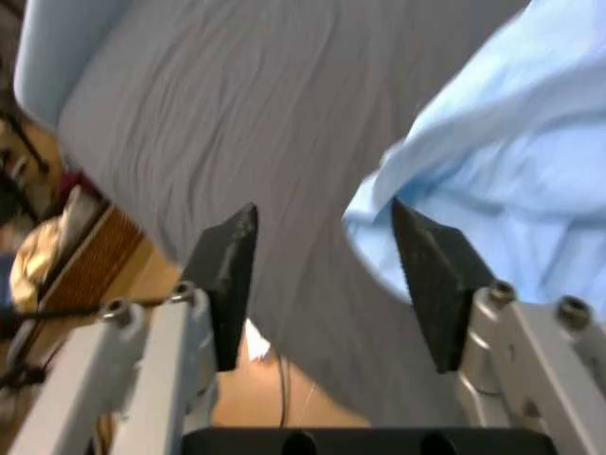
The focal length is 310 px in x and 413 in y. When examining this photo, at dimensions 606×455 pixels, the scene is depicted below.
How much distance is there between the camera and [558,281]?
10.29 inches

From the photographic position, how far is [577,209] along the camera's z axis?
25.0 cm

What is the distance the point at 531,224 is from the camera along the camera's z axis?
0.272 meters

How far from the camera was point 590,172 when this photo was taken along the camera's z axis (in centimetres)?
24.0

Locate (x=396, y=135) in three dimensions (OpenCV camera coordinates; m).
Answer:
(0.119, -0.087, 0.385)

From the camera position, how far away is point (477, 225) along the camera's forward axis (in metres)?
0.288

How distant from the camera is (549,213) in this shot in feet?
0.867

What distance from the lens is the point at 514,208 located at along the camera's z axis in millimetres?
275

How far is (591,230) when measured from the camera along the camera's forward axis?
0.259m

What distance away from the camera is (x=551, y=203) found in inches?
10.16
